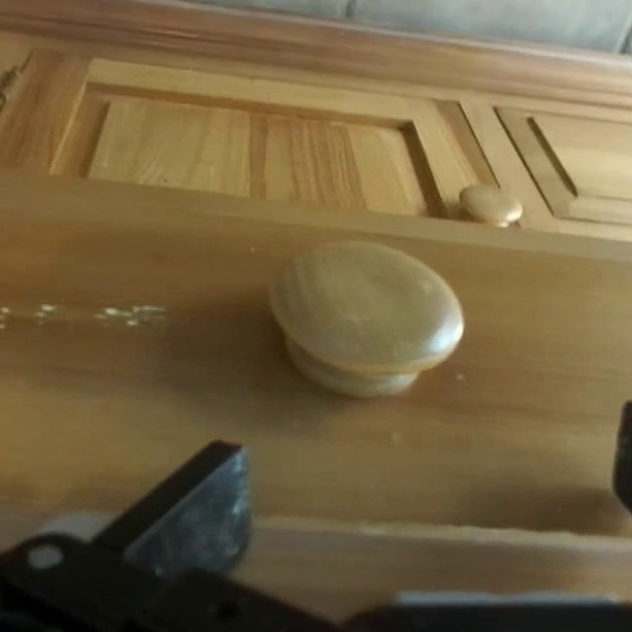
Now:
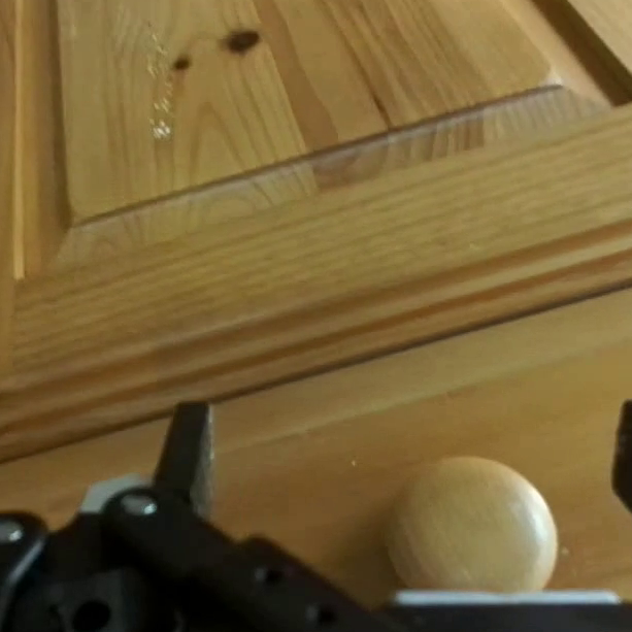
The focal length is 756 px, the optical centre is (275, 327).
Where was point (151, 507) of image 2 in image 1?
on the gripper
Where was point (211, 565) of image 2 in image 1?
on the gripper
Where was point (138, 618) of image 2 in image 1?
on the gripper
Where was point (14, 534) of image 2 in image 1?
on the gripper
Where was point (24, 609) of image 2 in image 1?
on the gripper
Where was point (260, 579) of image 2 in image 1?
on the gripper
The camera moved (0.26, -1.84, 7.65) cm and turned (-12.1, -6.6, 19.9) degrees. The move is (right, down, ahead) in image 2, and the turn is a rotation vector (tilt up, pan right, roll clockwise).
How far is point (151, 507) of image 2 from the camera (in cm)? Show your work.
In image 1: it moves with the camera, so can't triangulate
Depth by eye ≈ 11.4 cm
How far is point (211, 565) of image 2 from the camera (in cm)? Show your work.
In image 1: it moves with the camera, so can't triangulate
Depth by eye ≈ 9.4 cm
